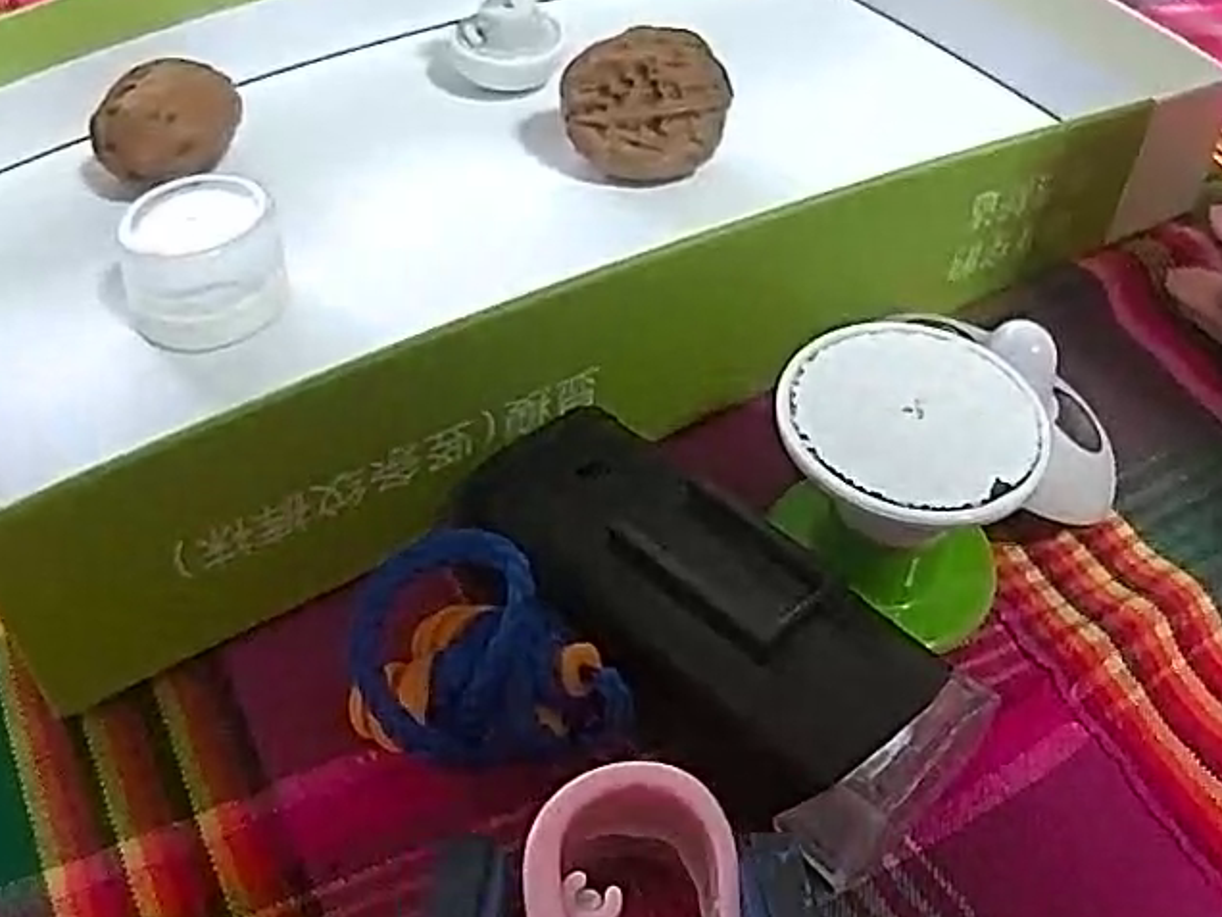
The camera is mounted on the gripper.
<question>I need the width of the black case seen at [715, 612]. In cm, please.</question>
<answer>2.5 cm</answer>
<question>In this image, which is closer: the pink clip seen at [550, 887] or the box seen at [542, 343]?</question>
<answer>the pink clip</answer>
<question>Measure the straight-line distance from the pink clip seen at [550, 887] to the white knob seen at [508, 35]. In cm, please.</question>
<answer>18.3 cm</answer>
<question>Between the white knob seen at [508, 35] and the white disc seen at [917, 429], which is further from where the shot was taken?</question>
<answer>the white knob</answer>
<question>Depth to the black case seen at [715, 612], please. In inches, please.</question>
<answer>5.2 in</answer>
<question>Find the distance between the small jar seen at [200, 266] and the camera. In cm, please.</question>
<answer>17.2 cm</answer>
